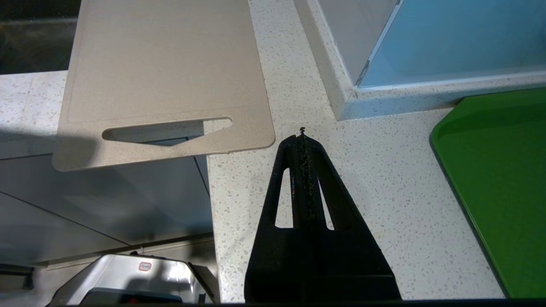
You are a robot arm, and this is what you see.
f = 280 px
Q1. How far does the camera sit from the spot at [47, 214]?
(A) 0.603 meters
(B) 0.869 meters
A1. A

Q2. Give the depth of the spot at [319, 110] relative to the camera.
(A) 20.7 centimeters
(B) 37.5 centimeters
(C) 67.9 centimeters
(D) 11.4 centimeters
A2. B

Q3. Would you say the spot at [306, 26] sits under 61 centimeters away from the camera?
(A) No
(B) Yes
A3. B

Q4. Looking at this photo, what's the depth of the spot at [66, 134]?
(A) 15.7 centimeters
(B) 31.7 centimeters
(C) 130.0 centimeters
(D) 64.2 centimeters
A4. B

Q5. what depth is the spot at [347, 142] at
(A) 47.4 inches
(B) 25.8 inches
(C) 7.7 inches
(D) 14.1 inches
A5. D

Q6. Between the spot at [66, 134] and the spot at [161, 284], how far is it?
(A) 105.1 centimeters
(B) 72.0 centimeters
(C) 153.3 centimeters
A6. B

